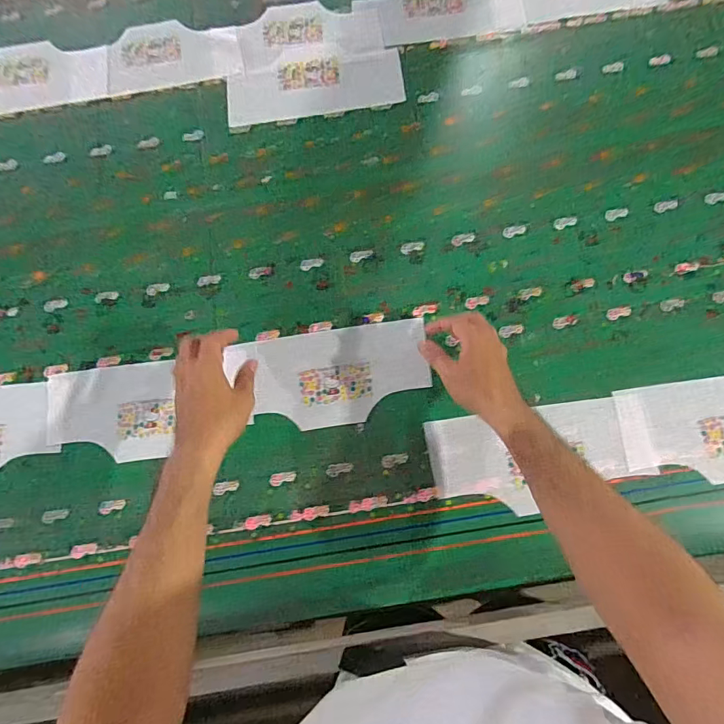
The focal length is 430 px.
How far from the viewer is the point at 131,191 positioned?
0.731 meters

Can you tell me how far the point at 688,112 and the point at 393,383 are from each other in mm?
649

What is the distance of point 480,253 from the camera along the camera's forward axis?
2.129ft

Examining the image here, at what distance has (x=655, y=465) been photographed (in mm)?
539

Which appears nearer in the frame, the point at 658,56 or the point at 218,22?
the point at 658,56

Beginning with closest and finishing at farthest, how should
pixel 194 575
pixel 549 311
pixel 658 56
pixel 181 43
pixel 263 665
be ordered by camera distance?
1. pixel 194 575
2. pixel 263 665
3. pixel 549 311
4. pixel 658 56
5. pixel 181 43

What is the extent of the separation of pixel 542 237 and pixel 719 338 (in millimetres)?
283

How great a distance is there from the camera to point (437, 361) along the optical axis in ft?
1.665

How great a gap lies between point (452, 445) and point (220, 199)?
1.697 ft

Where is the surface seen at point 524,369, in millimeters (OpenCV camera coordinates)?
(228, 13, 596)

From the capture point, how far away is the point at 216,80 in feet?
2.576

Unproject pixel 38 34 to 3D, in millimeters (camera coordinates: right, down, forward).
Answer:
(-569, -575, 847)

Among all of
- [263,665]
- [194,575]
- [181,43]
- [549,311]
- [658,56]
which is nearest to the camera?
[194,575]

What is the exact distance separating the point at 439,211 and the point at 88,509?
2.136ft

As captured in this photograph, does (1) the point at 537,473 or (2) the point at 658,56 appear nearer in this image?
(1) the point at 537,473

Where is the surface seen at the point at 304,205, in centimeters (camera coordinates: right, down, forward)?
(-8.6, -23.7, 69.6)

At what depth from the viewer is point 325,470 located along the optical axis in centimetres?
57.4

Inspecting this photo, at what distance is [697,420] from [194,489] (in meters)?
0.628

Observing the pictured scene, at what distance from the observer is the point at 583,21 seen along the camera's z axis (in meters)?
0.776

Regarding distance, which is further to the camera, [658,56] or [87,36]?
[87,36]

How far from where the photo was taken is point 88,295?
0.682m

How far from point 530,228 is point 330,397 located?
39.1 centimetres

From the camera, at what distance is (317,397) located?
0.601 metres
